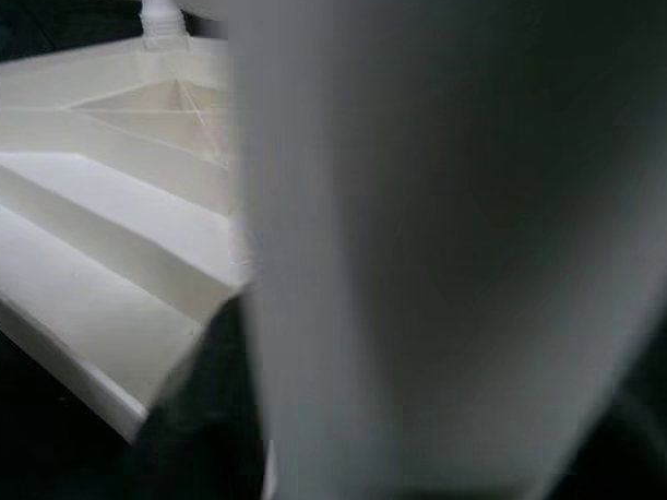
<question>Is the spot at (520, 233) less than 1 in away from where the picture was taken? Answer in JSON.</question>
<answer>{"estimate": false}</answer>
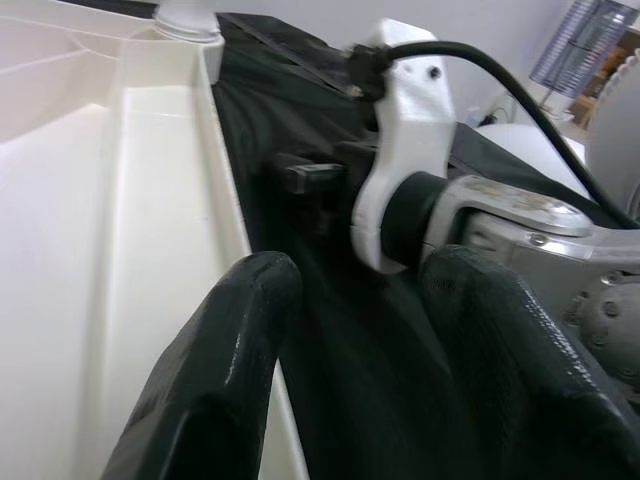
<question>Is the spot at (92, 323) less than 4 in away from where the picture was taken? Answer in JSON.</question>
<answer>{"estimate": false}</answer>
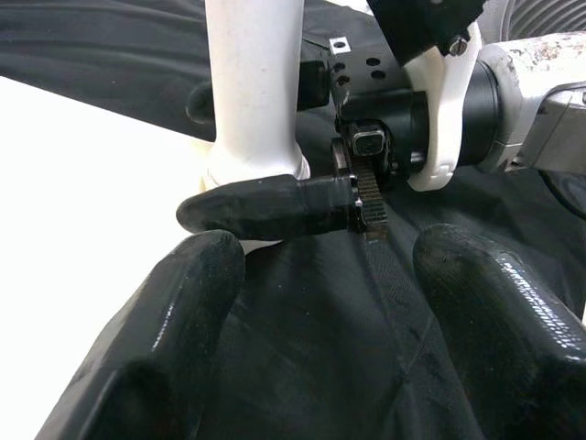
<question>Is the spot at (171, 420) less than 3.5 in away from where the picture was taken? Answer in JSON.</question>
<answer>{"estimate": true}</answer>
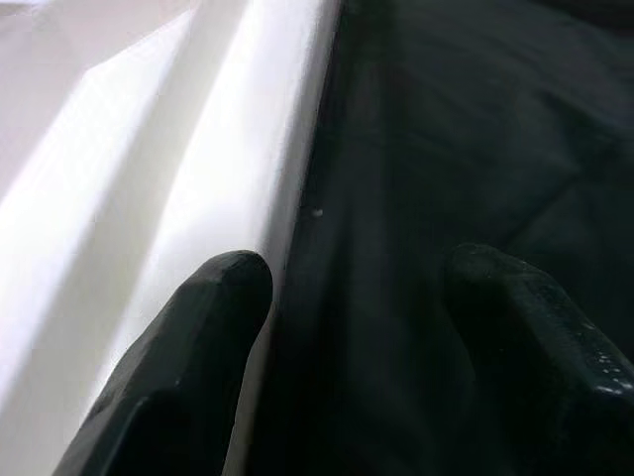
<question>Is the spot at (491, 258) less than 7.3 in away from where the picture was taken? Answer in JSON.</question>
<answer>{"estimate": true}</answer>
